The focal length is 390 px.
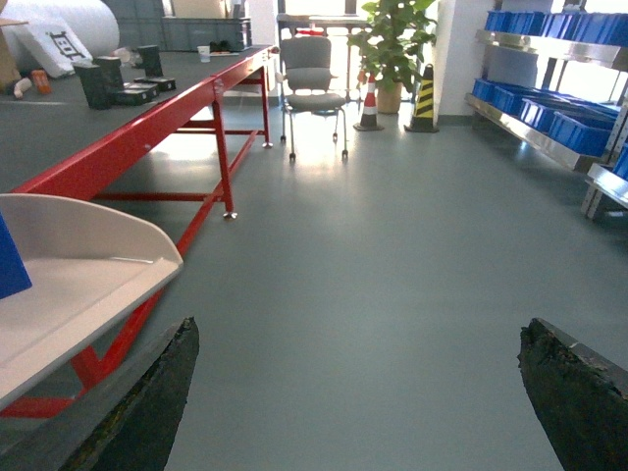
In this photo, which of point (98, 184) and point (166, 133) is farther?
point (166, 133)

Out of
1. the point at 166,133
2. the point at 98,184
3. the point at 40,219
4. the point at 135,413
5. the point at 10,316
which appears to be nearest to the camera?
the point at 135,413

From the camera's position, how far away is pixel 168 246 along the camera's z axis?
1.069 feet

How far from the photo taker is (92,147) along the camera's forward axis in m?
0.993

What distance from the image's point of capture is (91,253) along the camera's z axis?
330 millimetres

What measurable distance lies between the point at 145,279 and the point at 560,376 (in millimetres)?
283

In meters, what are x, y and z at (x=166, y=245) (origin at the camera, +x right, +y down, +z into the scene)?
(-0.128, 0.001, 0.324)

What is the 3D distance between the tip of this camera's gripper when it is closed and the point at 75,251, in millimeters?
318

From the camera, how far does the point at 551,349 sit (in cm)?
8.7

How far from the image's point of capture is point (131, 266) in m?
0.321

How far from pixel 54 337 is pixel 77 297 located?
0.170ft

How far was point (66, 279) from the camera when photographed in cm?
30.9

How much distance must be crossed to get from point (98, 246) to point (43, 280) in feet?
0.152

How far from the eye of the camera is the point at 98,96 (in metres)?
1.316

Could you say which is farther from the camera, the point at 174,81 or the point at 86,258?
the point at 174,81

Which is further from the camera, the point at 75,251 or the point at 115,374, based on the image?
the point at 75,251

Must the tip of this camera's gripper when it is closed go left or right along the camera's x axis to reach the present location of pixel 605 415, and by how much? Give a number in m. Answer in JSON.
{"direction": "right", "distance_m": 0.044}

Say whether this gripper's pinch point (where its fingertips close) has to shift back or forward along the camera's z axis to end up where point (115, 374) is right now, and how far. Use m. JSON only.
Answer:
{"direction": "back", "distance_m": 0.026}

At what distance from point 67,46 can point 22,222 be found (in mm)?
2082

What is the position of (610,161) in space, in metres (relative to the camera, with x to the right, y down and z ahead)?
(1.646, -0.471, 2.208)

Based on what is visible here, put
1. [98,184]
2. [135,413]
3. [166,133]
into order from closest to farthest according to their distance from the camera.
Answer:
1. [135,413]
2. [98,184]
3. [166,133]

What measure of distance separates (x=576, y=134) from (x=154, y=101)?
2332mm

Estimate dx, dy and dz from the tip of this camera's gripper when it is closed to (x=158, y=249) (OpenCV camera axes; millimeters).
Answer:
(-143, -18, 220)

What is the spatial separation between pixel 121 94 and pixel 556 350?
156.2cm

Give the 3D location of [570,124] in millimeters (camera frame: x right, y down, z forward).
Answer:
(1547, -746, 2411)

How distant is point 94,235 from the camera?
32.6 cm

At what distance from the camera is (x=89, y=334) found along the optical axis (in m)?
0.251
